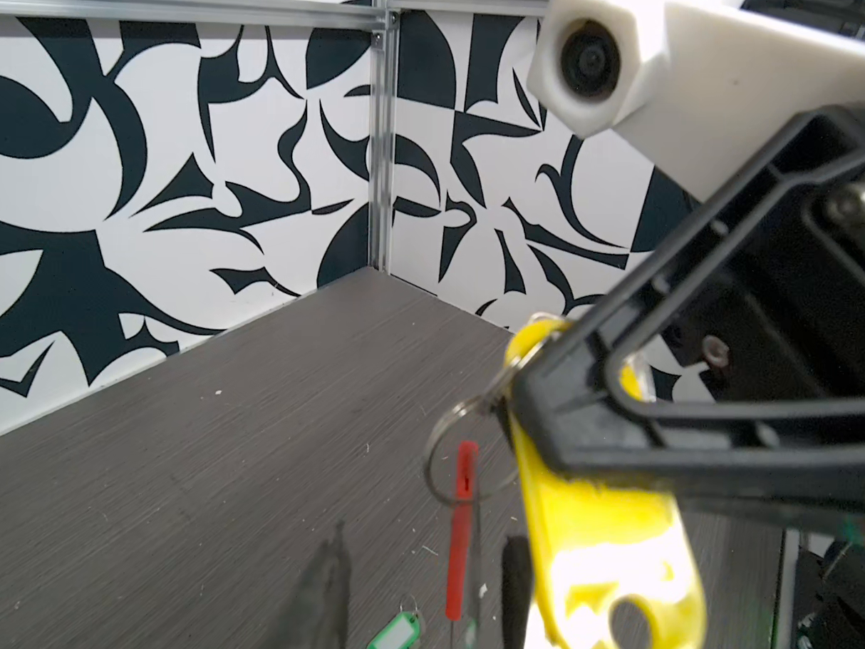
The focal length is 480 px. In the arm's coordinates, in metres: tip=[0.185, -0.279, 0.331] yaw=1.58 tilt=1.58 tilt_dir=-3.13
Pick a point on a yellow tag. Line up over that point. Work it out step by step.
Yellow tag: at (608, 553)
Where the gripper would land: below the picture
Gap right in the picture ~ 0.023 m
Gap up in the picture ~ -0.019 m (measured in the arm's xy plane; from this camera angle, the point appears above the landing spot)
Picture right, in the arm's axes = (cos(yaw), sin(yaw)) = (cos(1.58), sin(1.58)) = (-0.009, 1.000)
Picture up, in the arm's axes = (-sin(yaw), cos(yaw)) = (-1.000, -0.009)
Move = gap right * picture right + gap up * picture up = 0.023 * (-0.009, 1.000) + (-0.019) * (-1.000, -0.009) = (0.019, 0.023) m
Goal = tip + move = (0.185, -0.279) + (0.019, 0.023) = (0.204, -0.256) m
Distance to move = sqrt(0.019**2 + 0.023**2) = 0.030 m
Lined up before the move (within 0.02 m)? 0.030 >= 0.02, so no
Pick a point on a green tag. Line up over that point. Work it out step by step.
Green tag: at (392, 640)
Where the gripper would land: below the picture
Gap right in the picture ~ 0.000 m
Gap up in the picture ~ 0.167 m
Picture right, in the arm's axes = (cos(yaw), sin(yaw)) = (cos(1.58), sin(1.58)) = (-0.009, 1.000)
Picture up, in the arm's axes = (-sin(yaw), cos(yaw)) = (-1.000, -0.009)
Move = gap right * picture right + gap up * picture up = 0.000 * (-0.009, 1.000) + 0.167 * (-1.000, -0.009) = (-0.167, -0.002) m
Goal = tip + move = (0.185, -0.279) + (-0.167, -0.002) = (0.018, -0.281) m
Distance to move = sqrt((-0.167)**2 + (-0.002)**2) = 0.167 m
Lined up before the move (within 0.02 m)? 0.167 >= 0.02, so no
